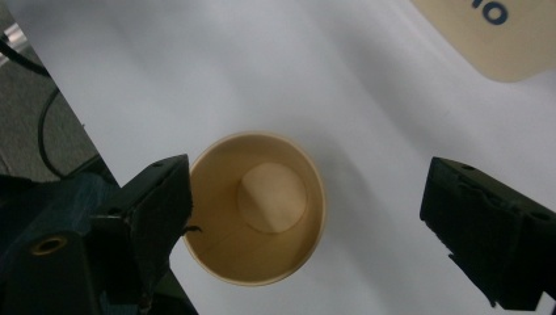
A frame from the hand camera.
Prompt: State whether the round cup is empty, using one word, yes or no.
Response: Yes

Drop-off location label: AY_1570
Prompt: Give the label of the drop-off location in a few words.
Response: AY_1570

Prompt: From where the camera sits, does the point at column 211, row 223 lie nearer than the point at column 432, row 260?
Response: Yes

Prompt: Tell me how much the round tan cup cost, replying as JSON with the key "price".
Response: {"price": "can't tell from the photo"}

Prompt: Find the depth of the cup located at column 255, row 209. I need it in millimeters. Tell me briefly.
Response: Roughly 217 mm from the viewpoint.

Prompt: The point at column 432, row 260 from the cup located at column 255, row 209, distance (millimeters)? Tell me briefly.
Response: Looks like 133 mm.

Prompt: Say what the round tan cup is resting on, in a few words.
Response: On a white surface

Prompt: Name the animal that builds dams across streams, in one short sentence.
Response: Beavers build dams across streams.

